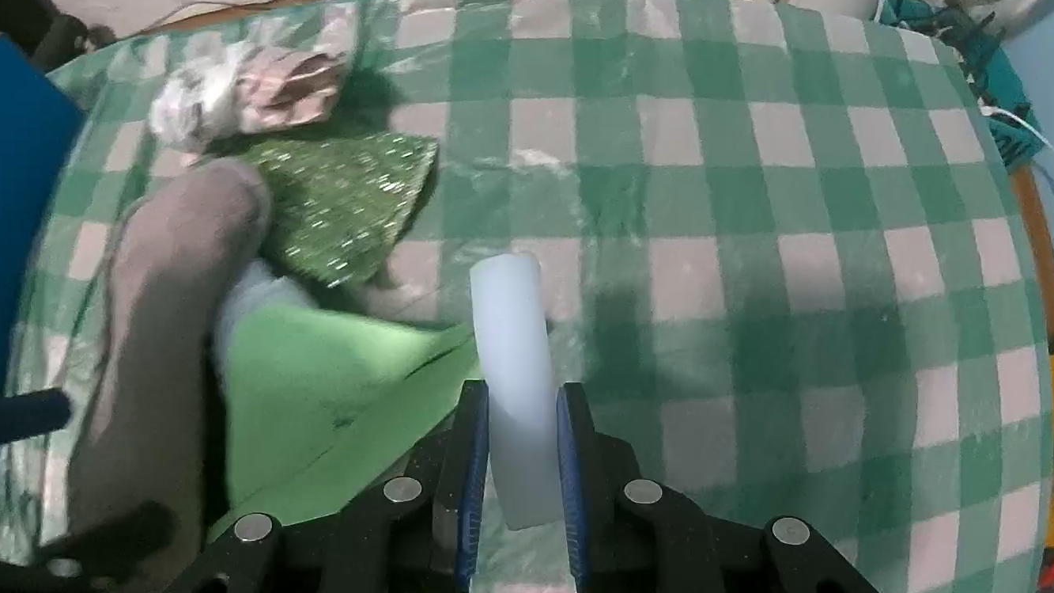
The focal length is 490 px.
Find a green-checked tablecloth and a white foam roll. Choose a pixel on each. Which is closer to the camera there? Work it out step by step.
Green-checked tablecloth: at (780, 239), depth ≈ 19.3 cm
White foam roll: at (515, 366), depth ≈ 11.6 cm
Depths: 11.6 < 19.3
Closer to the camera: white foam roll
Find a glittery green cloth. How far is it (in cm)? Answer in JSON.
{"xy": [345, 199], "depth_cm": 19.9}
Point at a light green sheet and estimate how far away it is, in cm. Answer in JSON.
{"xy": [322, 382], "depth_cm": 14.6}
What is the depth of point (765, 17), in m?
0.211
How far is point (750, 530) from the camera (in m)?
0.069
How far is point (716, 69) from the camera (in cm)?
21.3
